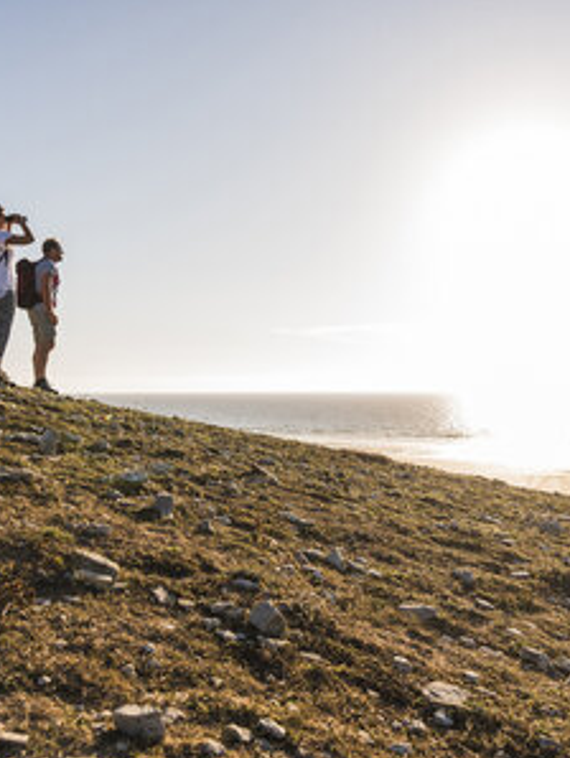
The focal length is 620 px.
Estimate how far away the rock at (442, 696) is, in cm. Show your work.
Endpoints: (421, 687), (468, 701)
Actual span ~ 39.0 cm
Apparent span = sqrt((468 - 421)**2 + (701 - 687)**2) = 49 px
Depth = focal length * actual span / apparent span = 620 * 39.0 / 49 = 493.5 cm
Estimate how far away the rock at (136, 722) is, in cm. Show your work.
Endpoints: (112, 723), (168, 723)
Actual span ~ 33.2 cm
Apparent span = 168 - 112 = 56 px
Depth = focal length * actual span / apparent span = 620 * 33.2 / 56 = 367.6 cm
